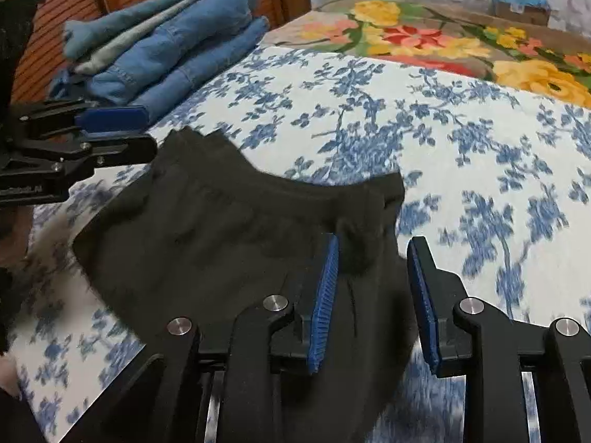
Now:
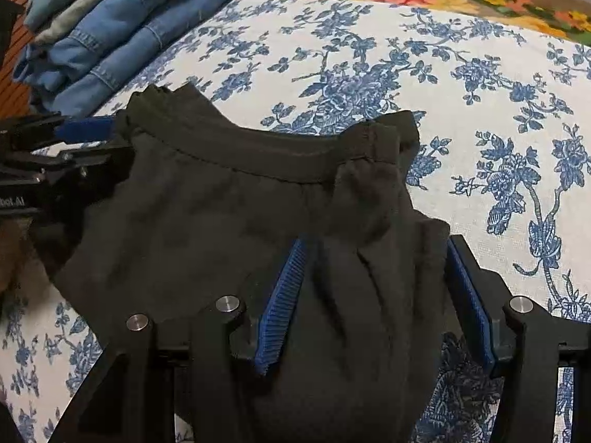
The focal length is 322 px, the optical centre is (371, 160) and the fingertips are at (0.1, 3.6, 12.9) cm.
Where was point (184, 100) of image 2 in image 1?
[216, 146]
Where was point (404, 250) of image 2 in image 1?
[386, 286]
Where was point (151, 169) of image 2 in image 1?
[183, 200]
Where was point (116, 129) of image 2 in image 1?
[153, 162]
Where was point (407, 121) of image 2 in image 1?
[396, 182]
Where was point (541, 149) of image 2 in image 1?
[517, 207]
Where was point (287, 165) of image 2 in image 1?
[302, 207]
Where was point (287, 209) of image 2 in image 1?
[300, 244]
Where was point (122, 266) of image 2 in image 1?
[159, 281]
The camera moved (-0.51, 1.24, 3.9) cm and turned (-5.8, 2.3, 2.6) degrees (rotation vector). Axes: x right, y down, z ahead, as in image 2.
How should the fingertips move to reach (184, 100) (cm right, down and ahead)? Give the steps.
In image 1: (216, 146)
Lens distortion: too large to triangulate
Depth ≈ 18.5 cm
Right of the camera ≈ -12.4 cm
Down from the camera ≈ -4.0 cm
Offset = (right, down, depth) - fingertips = (-12.4, -4.0, 18.5) - (0.1, 3.6, 12.9) = (-12.5, -7.6, 5.6) cm
Would closing now pinch that exact spot? no
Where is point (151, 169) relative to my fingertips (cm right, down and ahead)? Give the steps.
In image 1: (183, 200)
Lens distortion: too large to triangulate
Depth ≈ 14.9 cm
Right of the camera ≈ -12.3 cm
Down from the camera ≈ 0.5 cm
Offset = (right, down, depth) - fingertips = (-12.3, 0.5, 14.9) - (0.1, 3.6, 12.9) = (-12.4, -3.1, 2.0) cm
Would closing now pinch that exact spot? no
